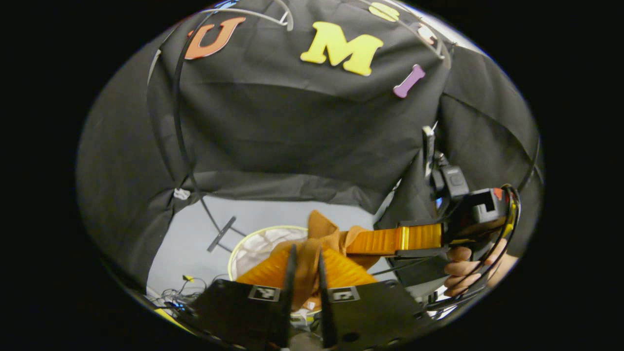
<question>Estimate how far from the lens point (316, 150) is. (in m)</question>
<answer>0.817 metres</answer>
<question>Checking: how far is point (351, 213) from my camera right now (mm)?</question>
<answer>1108 millimetres</answer>
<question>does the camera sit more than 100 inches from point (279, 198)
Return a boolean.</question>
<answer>false</answer>
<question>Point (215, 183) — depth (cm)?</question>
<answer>94.5 centimetres</answer>
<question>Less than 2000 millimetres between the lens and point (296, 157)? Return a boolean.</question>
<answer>true</answer>
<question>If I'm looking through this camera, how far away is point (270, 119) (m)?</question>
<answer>0.654 metres</answer>
